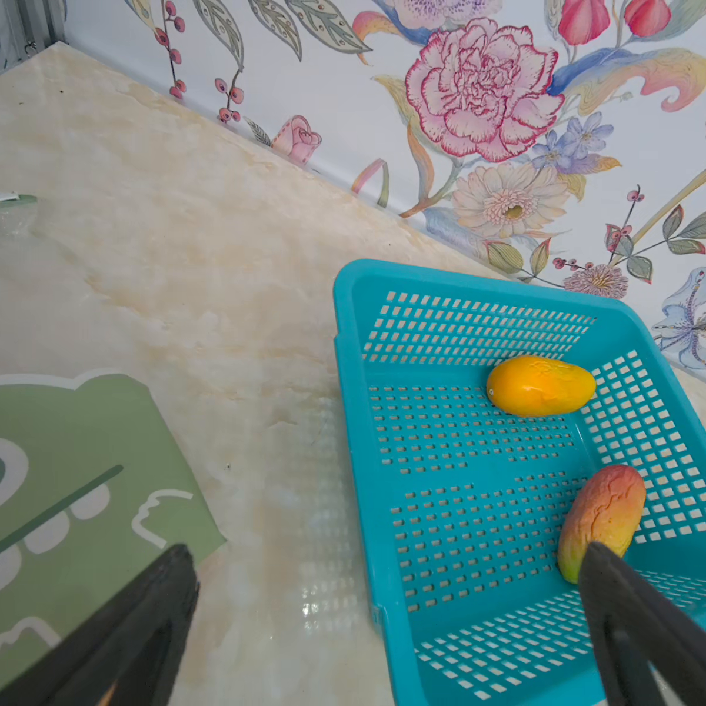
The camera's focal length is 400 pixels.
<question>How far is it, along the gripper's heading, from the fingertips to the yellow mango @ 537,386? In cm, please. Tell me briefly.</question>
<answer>Roughly 25.3 cm ahead of the tips.</answer>
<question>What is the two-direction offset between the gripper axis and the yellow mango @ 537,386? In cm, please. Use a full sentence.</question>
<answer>It's 14.0 cm right and 11.3 cm down in the gripper's frame.</answer>
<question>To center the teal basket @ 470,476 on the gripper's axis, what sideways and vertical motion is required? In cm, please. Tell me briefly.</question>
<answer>You'd move 7.4 cm right and 17.1 cm down.</answer>
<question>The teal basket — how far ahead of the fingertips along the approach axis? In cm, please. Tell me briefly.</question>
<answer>Approx. 20.4 cm.</answer>
